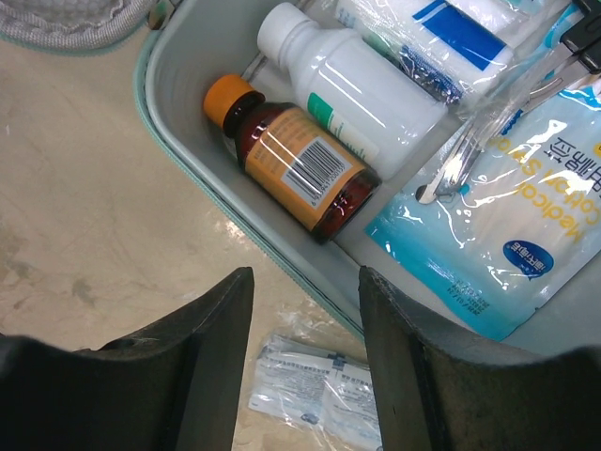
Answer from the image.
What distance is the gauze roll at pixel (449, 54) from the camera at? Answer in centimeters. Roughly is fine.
16 centimeters
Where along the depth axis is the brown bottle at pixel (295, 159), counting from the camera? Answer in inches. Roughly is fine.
7 inches
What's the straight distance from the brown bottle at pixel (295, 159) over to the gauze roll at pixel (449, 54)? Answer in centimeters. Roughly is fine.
8 centimeters
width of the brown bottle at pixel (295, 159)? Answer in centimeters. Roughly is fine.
4 centimeters
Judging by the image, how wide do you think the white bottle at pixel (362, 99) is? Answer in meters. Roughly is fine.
0.04 meters
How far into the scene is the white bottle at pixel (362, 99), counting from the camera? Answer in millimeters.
169 millimeters
